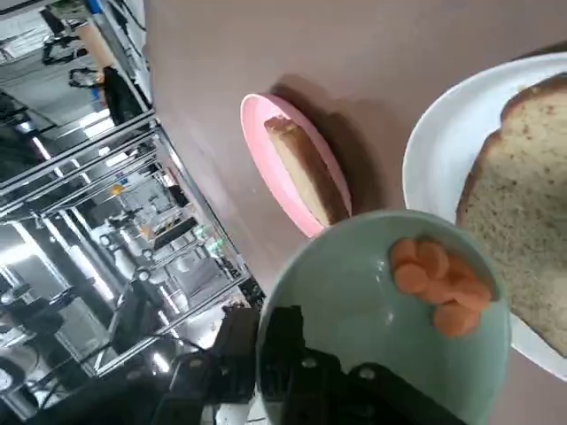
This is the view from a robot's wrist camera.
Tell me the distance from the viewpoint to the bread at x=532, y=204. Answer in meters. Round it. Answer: I'd say 0.15 meters.
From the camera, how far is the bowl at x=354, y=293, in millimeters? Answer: Around 175 millimeters.
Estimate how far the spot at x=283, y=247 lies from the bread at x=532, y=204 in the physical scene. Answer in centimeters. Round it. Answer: About 65 centimeters, straight-line.
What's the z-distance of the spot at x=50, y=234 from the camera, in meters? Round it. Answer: I'd estimate 2.85 meters.
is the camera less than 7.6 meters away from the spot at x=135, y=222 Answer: Yes
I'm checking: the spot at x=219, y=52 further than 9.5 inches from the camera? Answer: Yes
